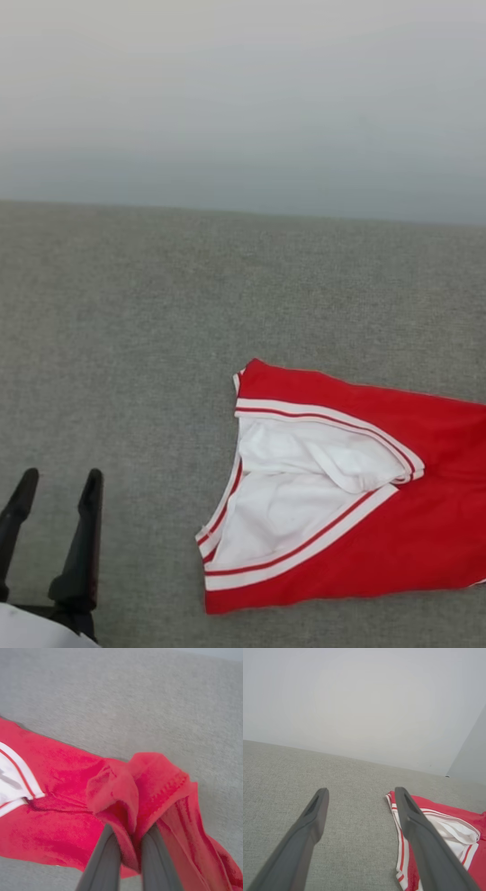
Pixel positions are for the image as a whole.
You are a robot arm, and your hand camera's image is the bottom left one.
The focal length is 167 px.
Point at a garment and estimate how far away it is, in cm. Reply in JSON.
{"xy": [59, 783], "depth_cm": 21.8}
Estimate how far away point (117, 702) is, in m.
0.259
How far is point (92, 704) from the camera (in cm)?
26.2
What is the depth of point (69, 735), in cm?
24.9
